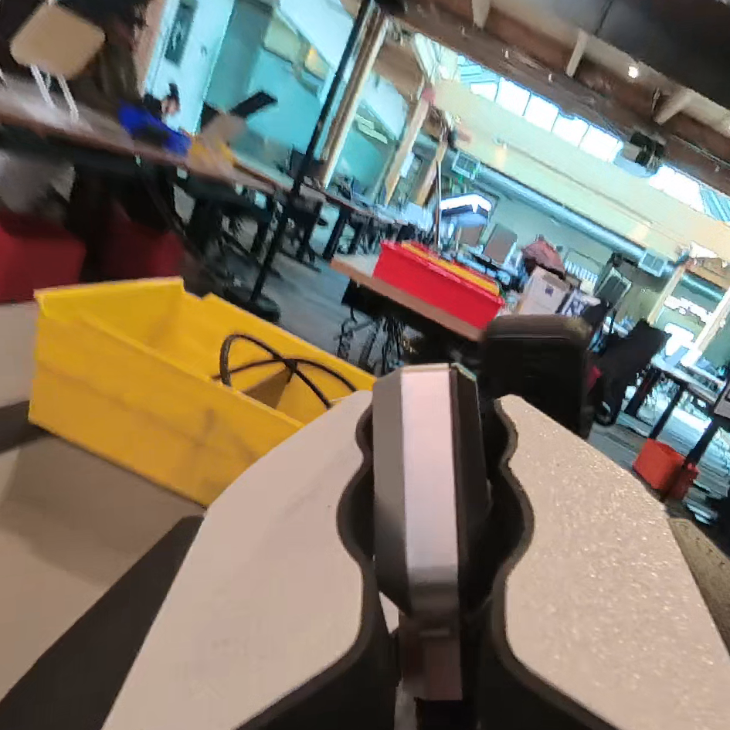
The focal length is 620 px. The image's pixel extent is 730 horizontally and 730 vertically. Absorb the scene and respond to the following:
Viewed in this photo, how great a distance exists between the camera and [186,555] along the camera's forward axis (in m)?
0.086

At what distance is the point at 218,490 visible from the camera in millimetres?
490

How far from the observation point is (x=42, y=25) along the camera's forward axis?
95.96 inches

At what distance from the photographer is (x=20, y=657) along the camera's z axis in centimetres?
31.2

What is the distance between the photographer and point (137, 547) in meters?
0.423

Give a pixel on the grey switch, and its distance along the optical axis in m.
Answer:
[428, 505], 0.089 m

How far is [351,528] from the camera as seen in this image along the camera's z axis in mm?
92

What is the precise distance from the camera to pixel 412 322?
1.934 metres

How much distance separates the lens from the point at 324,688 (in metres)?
0.064
